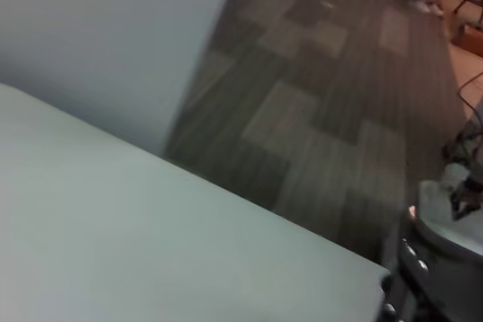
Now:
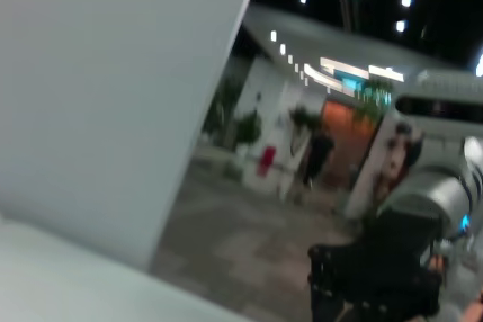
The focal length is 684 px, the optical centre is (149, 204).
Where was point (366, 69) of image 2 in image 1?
out of view
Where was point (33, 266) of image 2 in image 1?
[11, 179]
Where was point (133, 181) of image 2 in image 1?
[149, 29]
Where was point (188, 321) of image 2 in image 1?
[224, 248]
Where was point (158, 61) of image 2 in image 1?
out of view
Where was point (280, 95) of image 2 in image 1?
out of view
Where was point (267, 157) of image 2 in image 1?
out of view
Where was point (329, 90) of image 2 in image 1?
out of view
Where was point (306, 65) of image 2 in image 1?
out of view
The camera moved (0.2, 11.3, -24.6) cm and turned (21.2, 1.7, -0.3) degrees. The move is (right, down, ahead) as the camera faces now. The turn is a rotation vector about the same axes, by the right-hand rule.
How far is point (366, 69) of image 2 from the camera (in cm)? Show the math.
Same point in image 1: out of view, so can't triangulate
Depth by eye ≈ 600.1 cm
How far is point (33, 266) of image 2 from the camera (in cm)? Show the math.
Same point in image 1: (11, 179)
Lens distortion: small
Without the rotation = (11, 179) rotated by (-21.2, -1.7, 0.3) degrees = (-20, 441)
Disparity in y = 441 - 266 = 175 px
Pixels from centre = 441 - 204 = 237 px
Depth = (focal length * move down - pixels from centre * move ahead) / disparity = (684 * 11.3 - 237 * (-24.6)) / 175 = (7729.2 - (-5830.2)) / 175 = 13559.4 / 175 = 77.5 cm
